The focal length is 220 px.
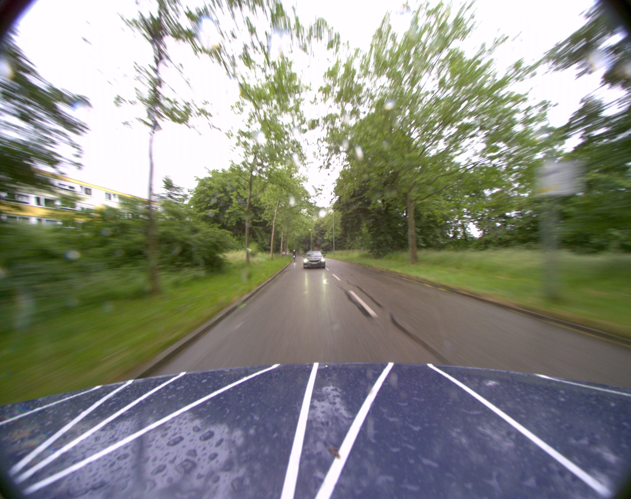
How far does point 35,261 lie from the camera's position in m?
6.82

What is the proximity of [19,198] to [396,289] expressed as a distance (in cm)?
1119

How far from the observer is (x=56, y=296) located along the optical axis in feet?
18.5

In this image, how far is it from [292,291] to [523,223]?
30614 mm

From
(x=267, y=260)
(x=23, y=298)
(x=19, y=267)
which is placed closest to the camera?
(x=23, y=298)

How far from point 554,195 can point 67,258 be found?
46.7ft

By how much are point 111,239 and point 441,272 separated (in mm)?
16353

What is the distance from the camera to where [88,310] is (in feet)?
17.8

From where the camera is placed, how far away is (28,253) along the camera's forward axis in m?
6.79

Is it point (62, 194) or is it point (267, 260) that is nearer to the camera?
point (62, 194)

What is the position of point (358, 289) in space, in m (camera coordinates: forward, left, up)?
(9.09, -1.71, -1.55)

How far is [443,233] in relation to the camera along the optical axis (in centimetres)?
3020

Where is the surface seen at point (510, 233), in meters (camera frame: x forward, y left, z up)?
(27.35, -23.96, 2.23)

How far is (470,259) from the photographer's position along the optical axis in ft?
41.3

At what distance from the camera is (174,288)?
8513mm

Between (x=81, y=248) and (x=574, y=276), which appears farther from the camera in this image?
(x=81, y=248)

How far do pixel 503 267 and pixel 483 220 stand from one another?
1051 inches

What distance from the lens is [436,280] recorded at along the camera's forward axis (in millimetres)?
9541

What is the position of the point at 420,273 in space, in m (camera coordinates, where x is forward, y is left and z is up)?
(11.75, -5.51, -1.14)

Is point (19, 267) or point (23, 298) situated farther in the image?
point (19, 267)

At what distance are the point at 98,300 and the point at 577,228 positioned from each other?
14.0 m

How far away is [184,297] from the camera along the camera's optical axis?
735 cm

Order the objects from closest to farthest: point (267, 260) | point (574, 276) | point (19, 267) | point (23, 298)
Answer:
point (23, 298), point (19, 267), point (574, 276), point (267, 260)
